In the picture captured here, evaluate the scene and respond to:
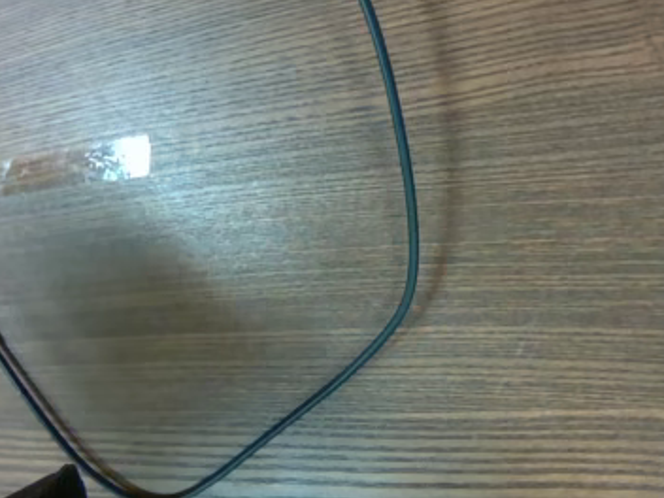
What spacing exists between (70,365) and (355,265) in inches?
6.27

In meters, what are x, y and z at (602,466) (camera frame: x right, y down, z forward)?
(0.100, 0.081, 0.215)

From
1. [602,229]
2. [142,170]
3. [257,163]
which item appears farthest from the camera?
[142,170]

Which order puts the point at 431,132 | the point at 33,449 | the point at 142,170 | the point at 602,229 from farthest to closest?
the point at 33,449, the point at 142,170, the point at 431,132, the point at 602,229

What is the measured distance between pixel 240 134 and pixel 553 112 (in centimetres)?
13.0

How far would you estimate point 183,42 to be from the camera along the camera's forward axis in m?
0.28

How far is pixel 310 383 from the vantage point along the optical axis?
0.26m

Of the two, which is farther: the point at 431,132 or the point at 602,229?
the point at 431,132

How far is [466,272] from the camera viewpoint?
234mm

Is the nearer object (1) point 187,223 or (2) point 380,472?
(2) point 380,472

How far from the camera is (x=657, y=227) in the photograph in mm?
208

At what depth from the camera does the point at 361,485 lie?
252 mm

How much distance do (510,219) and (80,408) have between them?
227 mm

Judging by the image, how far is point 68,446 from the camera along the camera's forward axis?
1.022ft

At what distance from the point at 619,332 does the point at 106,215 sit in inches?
9.13

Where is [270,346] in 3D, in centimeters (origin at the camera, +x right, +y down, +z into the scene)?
(-2.6, 4.2, 26.7)

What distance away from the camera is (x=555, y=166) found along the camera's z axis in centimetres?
22.1

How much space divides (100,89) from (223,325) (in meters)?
0.13

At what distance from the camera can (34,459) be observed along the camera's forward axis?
321mm

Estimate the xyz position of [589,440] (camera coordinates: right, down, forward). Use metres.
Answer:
(0.096, 0.071, 0.217)

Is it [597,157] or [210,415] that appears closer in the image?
[597,157]

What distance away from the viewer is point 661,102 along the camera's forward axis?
207 millimetres

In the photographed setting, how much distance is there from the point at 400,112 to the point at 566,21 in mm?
69
